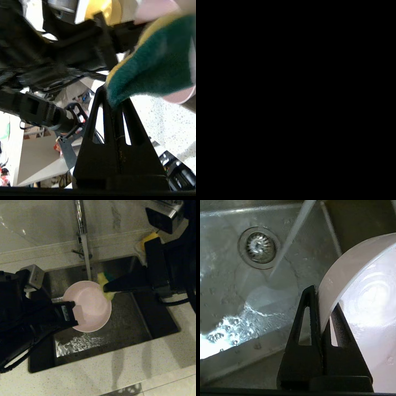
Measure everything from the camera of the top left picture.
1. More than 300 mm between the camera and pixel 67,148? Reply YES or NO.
YES
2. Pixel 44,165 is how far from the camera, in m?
1.813 m
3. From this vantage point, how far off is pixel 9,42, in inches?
7.9 in
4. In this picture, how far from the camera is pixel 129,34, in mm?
230 mm
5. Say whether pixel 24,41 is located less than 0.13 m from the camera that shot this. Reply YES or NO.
NO
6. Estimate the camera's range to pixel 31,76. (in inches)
9.7 in
